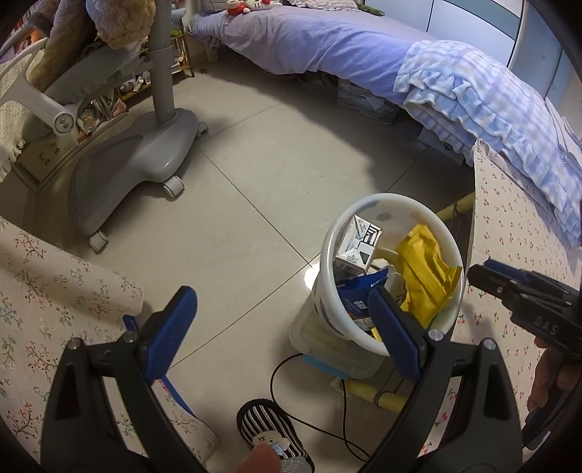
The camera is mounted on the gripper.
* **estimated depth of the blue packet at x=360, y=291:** 21.4 cm.
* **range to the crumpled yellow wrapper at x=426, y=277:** 19.8 cm.
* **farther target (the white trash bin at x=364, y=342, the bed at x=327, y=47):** The bed.
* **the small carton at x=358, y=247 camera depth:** 20.1 cm.
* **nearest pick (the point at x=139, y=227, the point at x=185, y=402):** The point at x=185, y=402.
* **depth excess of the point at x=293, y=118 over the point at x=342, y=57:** 27.0 cm.
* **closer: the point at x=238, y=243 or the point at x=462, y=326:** The point at x=462, y=326.
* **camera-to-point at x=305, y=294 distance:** 49.7 cm.
